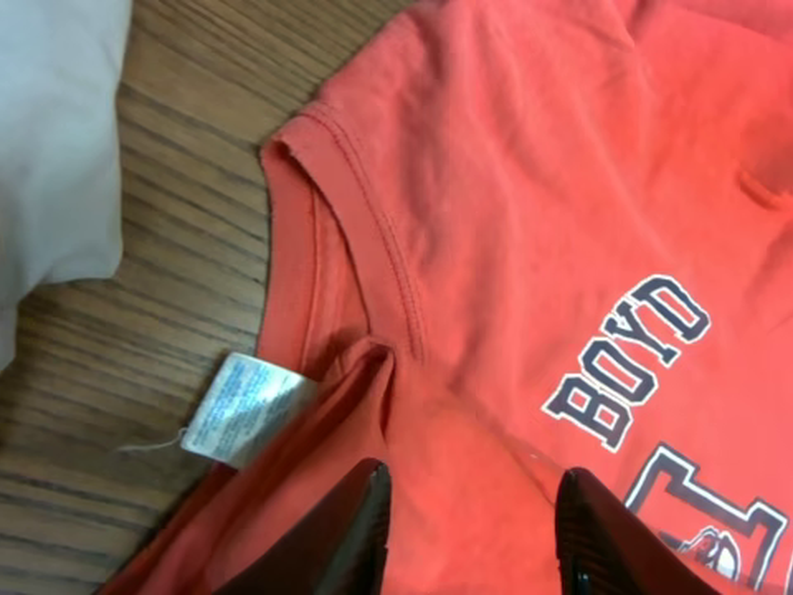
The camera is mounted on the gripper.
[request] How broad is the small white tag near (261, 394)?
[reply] 24 millimeters
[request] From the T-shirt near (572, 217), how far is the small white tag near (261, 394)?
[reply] 142 millimeters
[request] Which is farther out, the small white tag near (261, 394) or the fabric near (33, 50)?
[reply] The small white tag
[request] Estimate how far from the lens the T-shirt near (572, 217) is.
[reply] 231 millimeters
